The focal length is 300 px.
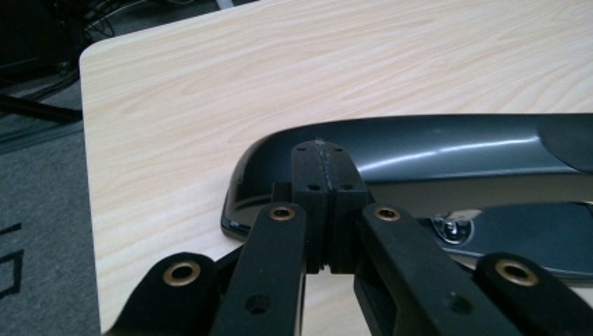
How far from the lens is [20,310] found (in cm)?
78.8

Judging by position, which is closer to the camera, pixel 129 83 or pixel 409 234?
pixel 409 234

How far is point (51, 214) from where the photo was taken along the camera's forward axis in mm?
929

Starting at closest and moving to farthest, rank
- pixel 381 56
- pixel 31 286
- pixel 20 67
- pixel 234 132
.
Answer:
pixel 234 132 < pixel 381 56 < pixel 31 286 < pixel 20 67

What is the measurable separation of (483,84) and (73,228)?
108.3 cm

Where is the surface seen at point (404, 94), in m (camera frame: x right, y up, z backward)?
(0.091, 0.062, -0.256)

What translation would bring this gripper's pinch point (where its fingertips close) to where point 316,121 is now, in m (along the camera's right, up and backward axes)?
(0.006, 0.039, -0.130)

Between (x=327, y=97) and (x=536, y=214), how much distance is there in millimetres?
167

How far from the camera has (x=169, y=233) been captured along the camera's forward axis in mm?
191

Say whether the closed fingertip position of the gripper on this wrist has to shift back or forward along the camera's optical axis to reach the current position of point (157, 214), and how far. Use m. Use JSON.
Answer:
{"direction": "forward", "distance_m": 0.087}

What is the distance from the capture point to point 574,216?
190 millimetres

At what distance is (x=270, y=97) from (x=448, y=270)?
22.0cm

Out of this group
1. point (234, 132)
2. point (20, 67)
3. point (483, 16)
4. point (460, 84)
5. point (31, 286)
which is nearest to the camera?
point (234, 132)

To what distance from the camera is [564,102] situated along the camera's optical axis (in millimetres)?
248

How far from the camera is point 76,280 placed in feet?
2.711

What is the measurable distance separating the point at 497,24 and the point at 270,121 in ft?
0.858

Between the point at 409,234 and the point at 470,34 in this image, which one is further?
the point at 470,34

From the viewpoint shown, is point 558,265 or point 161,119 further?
point 161,119

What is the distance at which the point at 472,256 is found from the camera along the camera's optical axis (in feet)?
0.581

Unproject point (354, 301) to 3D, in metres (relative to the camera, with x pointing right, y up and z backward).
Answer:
(0.032, -0.074, -0.168)

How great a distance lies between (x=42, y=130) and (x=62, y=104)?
0.123 m

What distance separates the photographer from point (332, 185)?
3.32 inches

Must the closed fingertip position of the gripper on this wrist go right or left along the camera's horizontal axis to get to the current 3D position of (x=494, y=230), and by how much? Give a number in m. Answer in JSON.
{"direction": "right", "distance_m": 0.111}

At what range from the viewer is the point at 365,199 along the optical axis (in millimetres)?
82

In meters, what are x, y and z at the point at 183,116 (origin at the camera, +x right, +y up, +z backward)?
(-0.091, 0.041, -0.245)

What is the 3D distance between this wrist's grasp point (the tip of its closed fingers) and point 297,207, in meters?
0.035

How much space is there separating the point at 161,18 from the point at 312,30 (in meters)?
1.420
